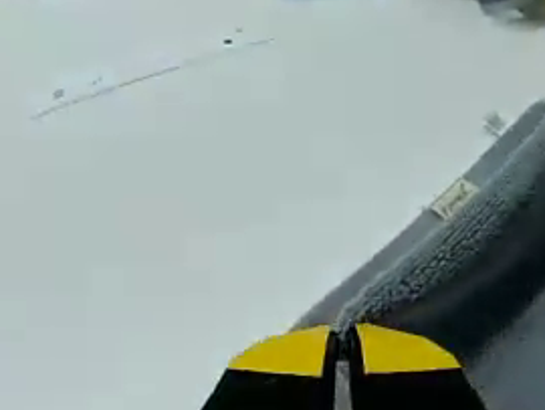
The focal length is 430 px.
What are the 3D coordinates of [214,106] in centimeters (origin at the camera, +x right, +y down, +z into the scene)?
(-5.3, -8.7, 37.6)

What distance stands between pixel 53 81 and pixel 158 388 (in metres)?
0.371

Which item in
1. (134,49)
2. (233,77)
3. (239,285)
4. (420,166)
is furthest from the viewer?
(134,49)

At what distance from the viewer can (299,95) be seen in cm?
38.1

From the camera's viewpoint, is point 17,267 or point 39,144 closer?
point 17,267

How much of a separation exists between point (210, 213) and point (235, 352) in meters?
0.102

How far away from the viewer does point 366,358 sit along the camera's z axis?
0.305 feet

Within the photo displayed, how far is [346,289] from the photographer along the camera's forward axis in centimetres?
23.6

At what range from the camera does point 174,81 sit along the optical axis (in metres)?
0.409

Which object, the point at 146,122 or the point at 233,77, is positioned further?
the point at 233,77

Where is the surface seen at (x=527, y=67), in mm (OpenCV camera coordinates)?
(292, -153, 410)

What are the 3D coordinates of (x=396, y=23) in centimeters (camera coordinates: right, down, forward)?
(15.7, -23.4, 50.1)

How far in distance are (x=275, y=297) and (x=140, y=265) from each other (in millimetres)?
86

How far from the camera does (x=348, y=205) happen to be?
11.13 inches

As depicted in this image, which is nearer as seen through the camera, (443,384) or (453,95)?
(443,384)

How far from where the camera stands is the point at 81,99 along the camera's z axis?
15.63 inches

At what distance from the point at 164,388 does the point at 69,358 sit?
59 millimetres

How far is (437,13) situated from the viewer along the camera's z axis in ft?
1.743

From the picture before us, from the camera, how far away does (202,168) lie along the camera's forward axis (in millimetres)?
317

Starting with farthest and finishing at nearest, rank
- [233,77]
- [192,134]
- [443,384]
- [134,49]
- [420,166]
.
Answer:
[134,49] → [233,77] → [192,134] → [420,166] → [443,384]

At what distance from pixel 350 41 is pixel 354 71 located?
7.5cm

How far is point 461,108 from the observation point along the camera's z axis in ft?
1.169
